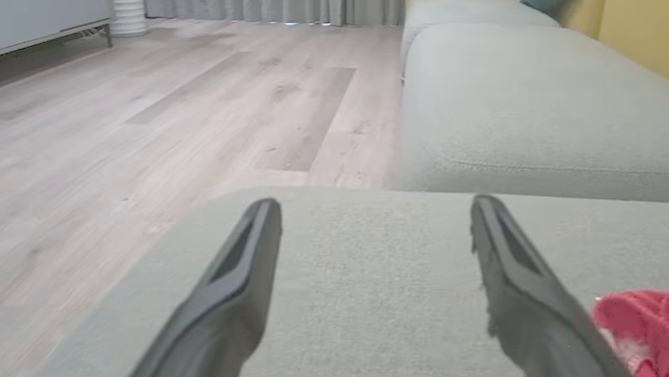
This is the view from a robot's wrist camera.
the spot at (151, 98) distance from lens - 203.9 centimetres
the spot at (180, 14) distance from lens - 390.6 centimetres
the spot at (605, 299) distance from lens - 25.1 centimetres
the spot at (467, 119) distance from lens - 73.4 centimetres
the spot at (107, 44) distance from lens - 300.1 centimetres
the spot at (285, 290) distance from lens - 36.1 centimetres
